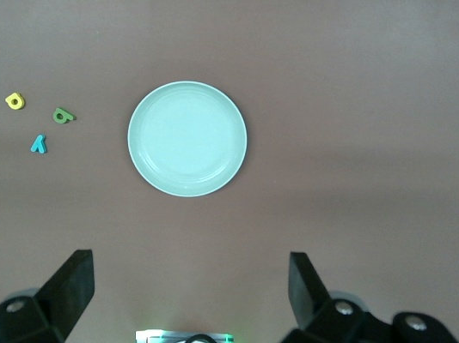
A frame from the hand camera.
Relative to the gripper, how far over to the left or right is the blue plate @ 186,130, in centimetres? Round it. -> About 4 centimetres to the left.
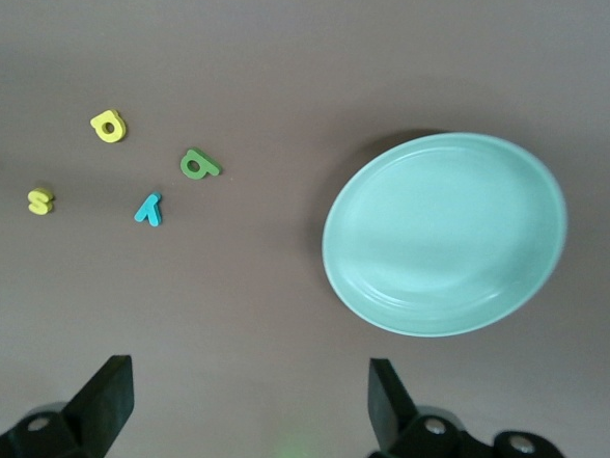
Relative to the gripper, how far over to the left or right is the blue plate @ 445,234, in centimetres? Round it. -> About 16 centimetres to the right.
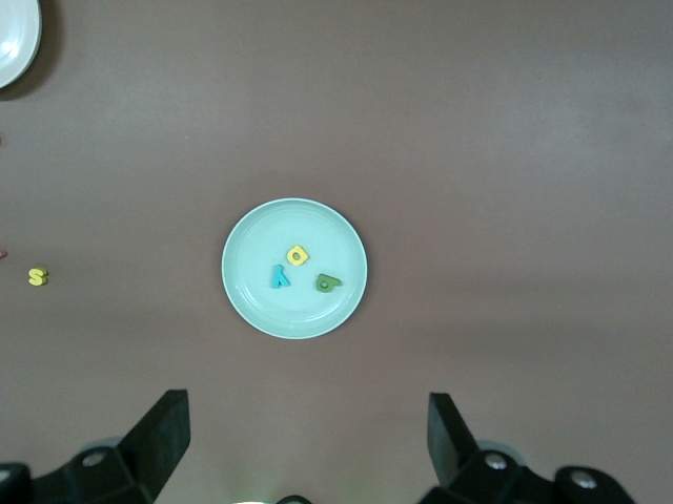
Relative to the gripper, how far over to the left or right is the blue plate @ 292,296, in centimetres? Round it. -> About 5 centimetres to the left.
